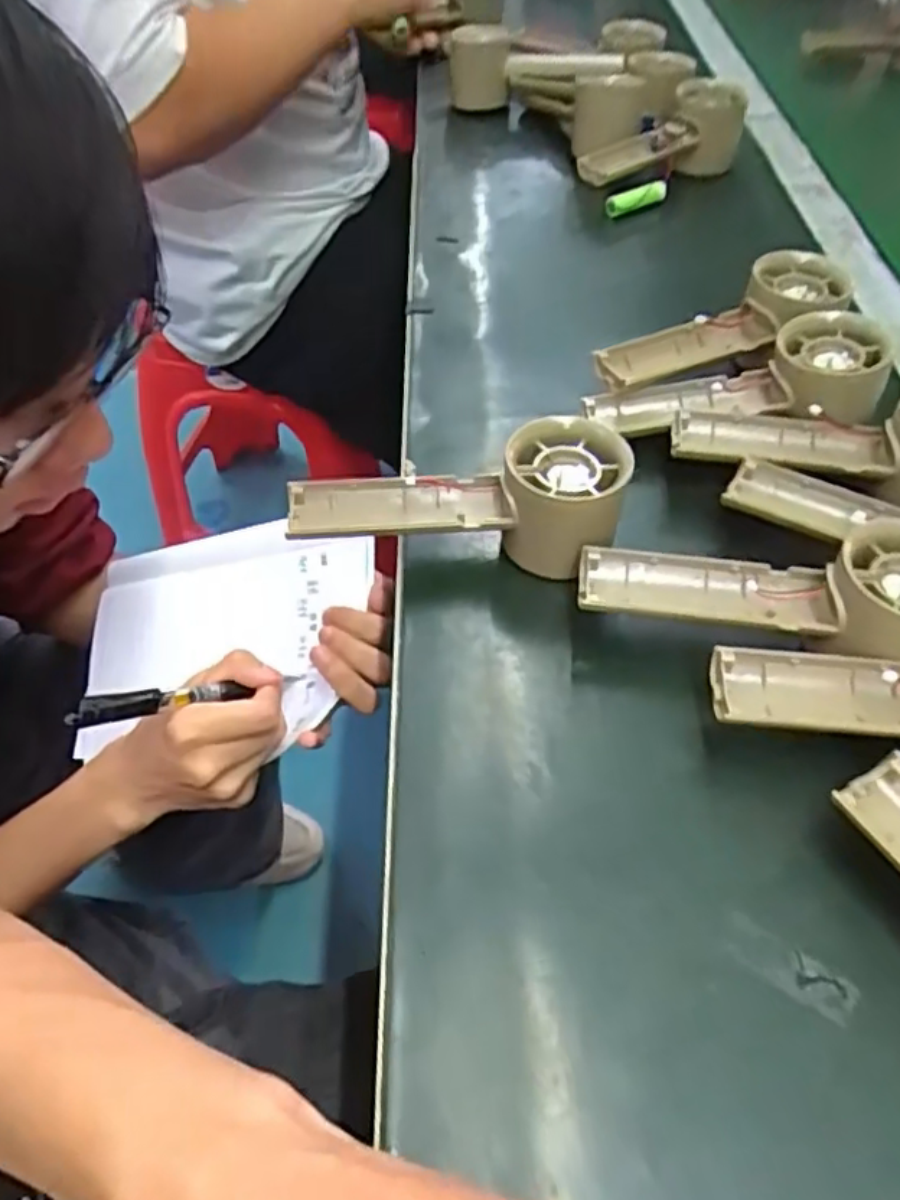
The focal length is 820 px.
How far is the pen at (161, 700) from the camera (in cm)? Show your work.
Opposite edges: (66, 722), (253, 688)
Real size parallel to the image plane: about 10.9 cm
Apparent size = sqrt((253 - 66)^2 + (722 - 688)^2) = 190 px
Distance from the camera = focal length * real size / apparent size = 820 * 10.9 / 190 = 47.0 cm
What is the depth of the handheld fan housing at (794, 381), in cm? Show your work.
Opposite edges: (582, 400), (886, 383)
Real size parallel to the image plane: about 16.4 cm
Apparent size = sqrt((886 - 582)^2 + (400 - 383)^2) = 304 px
Distance from the camera = focal length * real size / apparent size = 820 * 16.4 / 304 = 44.2 cm
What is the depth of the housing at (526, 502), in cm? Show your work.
Opposite edges: (288, 488), (613, 543)
Real size parallel to the image plane: about 15.7 cm
Apparent size = sqrt((613 - 288)^2 + (543 - 488)^2) = 330 px
Distance from the camera = focal length * real size / apparent size = 820 * 15.7 / 330 = 39.0 cm
